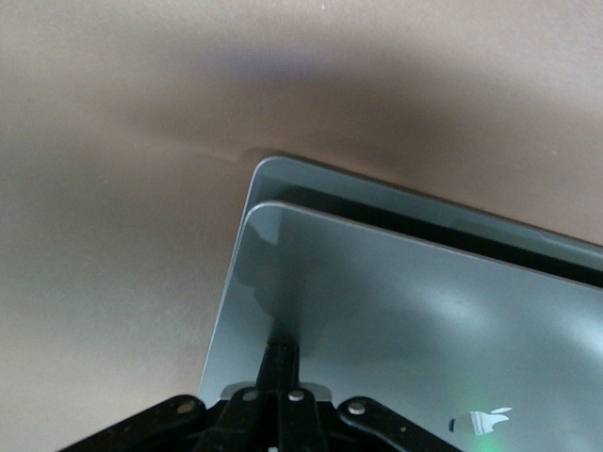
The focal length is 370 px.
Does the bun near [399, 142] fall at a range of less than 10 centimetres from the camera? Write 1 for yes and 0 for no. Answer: I don't see any bun in this image.
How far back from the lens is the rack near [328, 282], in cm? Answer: I don't see any rack in this image.
Distance from point [332, 392] to the laptop near [396, 319], in cm? Answer: Around 5.5 centimetres
